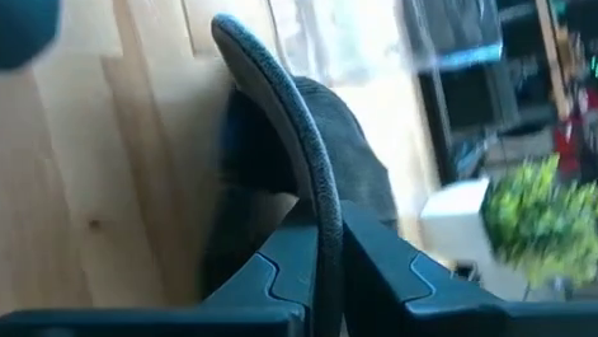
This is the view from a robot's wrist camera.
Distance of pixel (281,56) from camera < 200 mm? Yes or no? No
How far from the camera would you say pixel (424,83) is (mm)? 524 mm
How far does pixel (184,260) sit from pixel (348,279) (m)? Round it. 0.14 m
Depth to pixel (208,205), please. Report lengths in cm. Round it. 23 cm
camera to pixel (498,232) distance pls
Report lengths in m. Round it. 0.41 m
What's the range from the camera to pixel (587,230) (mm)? 378 mm
